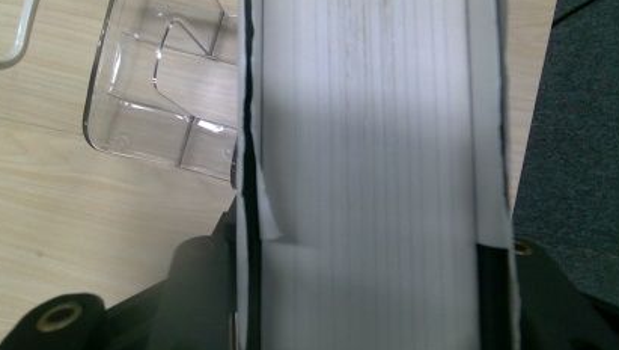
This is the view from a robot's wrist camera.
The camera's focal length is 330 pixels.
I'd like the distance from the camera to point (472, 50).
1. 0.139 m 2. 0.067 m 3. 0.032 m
2
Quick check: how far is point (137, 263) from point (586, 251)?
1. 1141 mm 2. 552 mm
1
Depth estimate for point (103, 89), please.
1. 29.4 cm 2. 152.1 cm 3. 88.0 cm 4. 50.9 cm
1
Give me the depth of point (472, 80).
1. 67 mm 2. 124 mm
1
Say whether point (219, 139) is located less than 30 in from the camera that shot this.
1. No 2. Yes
2
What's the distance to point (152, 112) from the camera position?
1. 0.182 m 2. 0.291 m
2
